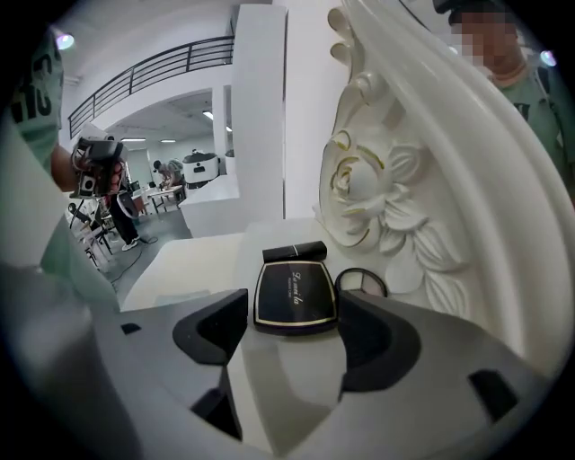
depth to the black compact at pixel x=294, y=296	10.1 cm.
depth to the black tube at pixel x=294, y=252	14.8 cm.
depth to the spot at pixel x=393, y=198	8.5 cm.
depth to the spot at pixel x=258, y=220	77.3 cm.
